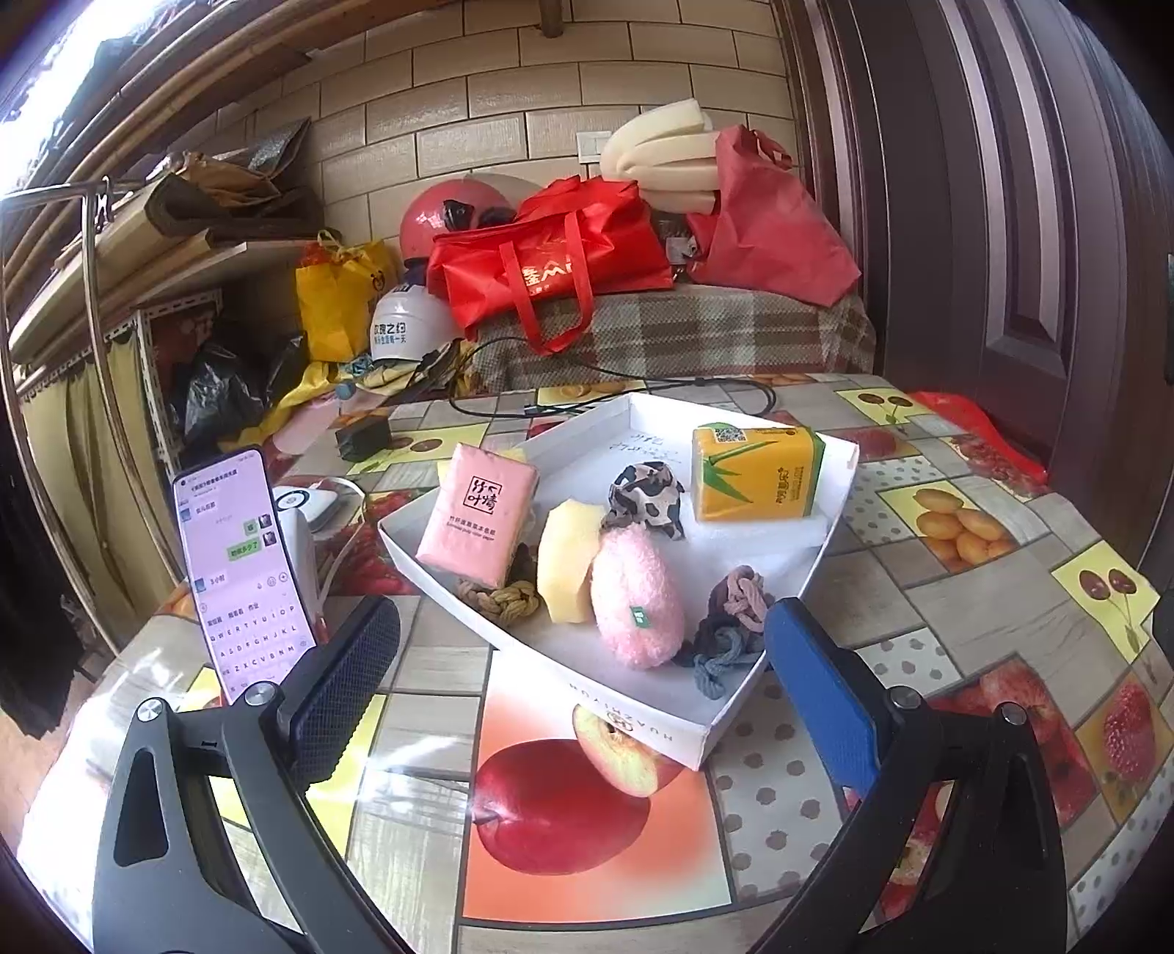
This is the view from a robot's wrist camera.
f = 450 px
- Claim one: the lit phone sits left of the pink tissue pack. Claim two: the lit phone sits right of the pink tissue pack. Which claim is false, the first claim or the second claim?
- The second claim
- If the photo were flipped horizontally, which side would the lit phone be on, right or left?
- Right
